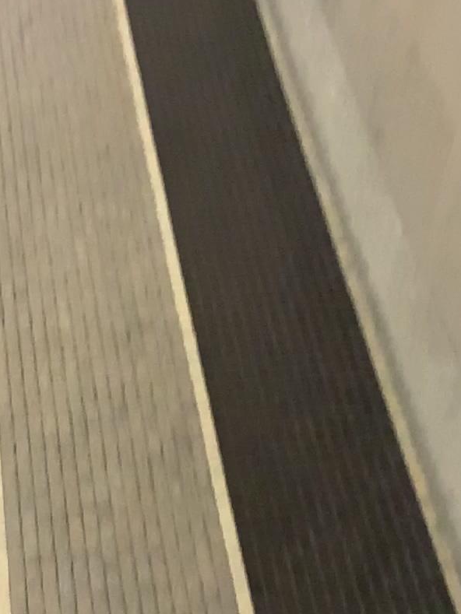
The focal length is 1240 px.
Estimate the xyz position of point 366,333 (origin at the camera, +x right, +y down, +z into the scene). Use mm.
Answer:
(207, 41, 1905)

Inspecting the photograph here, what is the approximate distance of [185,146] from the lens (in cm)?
216

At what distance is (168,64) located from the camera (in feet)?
7.60

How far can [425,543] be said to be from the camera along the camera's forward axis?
1667 millimetres

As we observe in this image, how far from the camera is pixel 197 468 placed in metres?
1.70

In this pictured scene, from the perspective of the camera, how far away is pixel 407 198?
1697 millimetres

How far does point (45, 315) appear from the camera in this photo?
6.13 feet

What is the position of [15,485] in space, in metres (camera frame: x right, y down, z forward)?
(-0.29, 0.24, 1.65)

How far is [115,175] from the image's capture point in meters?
2.10

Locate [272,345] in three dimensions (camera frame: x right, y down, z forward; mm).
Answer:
(64, 58, 1878)

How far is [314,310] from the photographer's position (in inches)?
76.2

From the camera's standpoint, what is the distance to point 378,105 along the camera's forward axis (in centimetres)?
179
